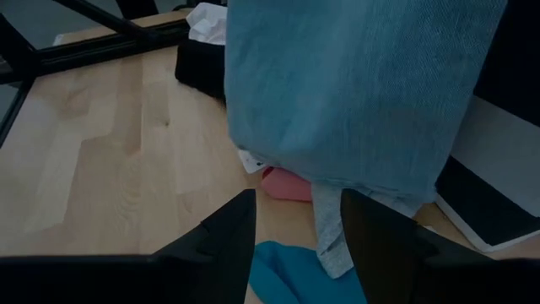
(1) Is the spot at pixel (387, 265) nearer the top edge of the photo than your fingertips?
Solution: no
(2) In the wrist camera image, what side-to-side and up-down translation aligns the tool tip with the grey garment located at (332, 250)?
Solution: right: 1.7 inches, then down: 4.5 inches
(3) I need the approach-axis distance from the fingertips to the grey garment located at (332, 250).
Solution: 4.1 inches
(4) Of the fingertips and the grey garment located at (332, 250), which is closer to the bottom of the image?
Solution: the grey garment located at (332, 250)
